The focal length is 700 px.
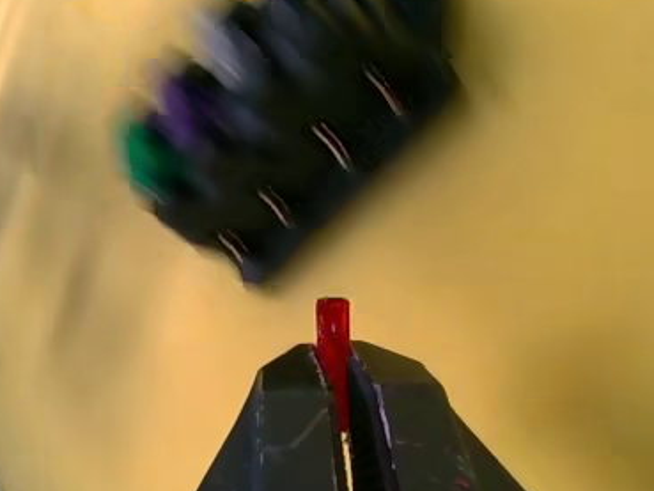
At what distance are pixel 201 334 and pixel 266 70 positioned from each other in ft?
0.26

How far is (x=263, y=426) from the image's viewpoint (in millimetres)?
70

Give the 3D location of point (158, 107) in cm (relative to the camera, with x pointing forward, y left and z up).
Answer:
(15.3, 3.6, 3.0)

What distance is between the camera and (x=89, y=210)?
0.814ft

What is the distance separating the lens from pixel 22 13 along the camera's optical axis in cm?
34.3

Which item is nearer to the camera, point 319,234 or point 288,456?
point 288,456

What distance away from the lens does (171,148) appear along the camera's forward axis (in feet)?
0.50

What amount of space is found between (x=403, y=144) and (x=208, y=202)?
0.140ft

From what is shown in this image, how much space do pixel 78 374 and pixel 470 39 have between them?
16.7 centimetres

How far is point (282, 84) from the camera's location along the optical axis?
0.13 metres

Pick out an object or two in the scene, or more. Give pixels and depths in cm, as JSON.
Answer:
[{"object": "red fuse", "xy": [332, 337], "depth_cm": 9.9}]

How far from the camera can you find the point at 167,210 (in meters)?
0.15

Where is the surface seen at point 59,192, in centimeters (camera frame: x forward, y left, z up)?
(27.1, 10.5, 2.1)

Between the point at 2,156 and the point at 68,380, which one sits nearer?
the point at 68,380

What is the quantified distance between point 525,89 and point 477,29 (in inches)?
0.71

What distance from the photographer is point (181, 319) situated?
19.3 centimetres

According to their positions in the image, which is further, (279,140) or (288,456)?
(279,140)

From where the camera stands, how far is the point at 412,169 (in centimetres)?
14.8
